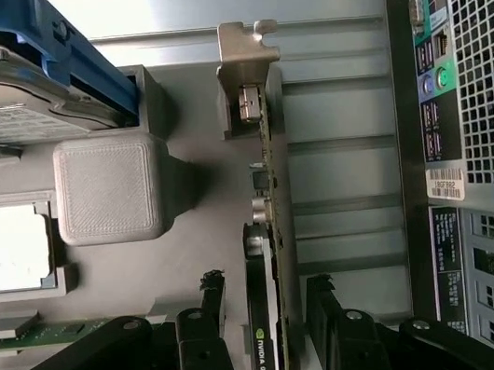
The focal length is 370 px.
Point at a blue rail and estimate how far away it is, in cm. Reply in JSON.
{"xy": [89, 61], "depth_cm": 13.4}
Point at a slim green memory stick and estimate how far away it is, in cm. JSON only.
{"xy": [52, 334], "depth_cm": 21.5}
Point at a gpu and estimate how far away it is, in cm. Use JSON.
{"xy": [275, 184], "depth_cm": 16.0}
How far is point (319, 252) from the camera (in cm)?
24.1
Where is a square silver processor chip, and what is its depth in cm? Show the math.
Pixel: (9, 248)
Edge pixels: (8, 206), (16, 290)
Apparent size = √((16 − 8)² + (290 − 206)²) = 84 px
Real size ≈ 5.0 cm
Depth = focal length × real size ÷ apparent size = 370 × 5.0 ÷ 84 = 22.0 cm
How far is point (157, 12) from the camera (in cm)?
24.2
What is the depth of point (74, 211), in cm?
9.5
